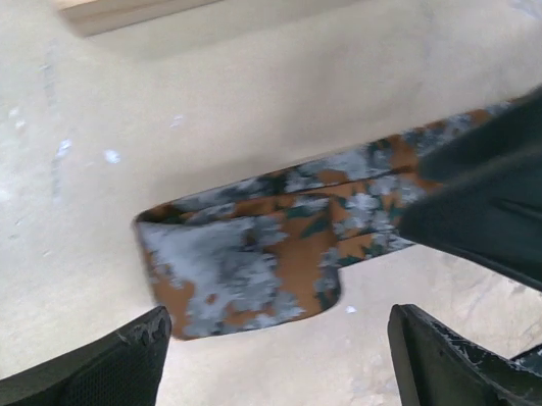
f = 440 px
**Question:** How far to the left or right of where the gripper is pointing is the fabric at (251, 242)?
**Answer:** left by 1.8 cm

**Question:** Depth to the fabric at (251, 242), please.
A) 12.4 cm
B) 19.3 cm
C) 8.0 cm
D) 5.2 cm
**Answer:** B)

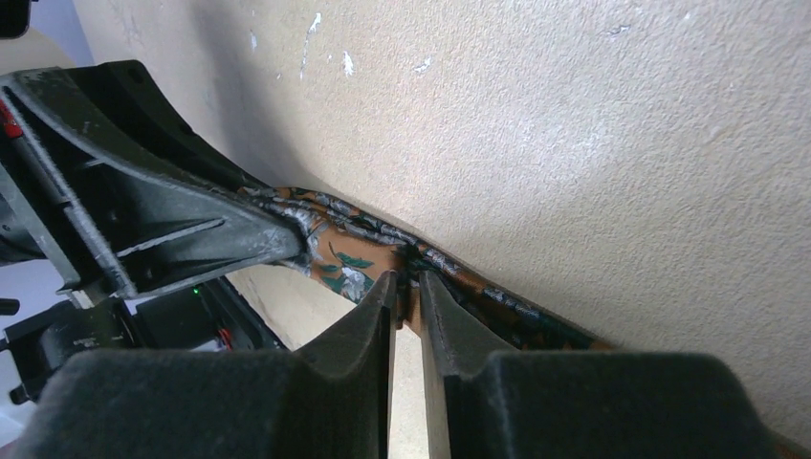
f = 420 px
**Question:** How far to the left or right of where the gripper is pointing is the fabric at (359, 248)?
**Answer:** left by 1.9 cm

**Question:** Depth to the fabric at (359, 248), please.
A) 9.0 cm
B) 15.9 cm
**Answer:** B)

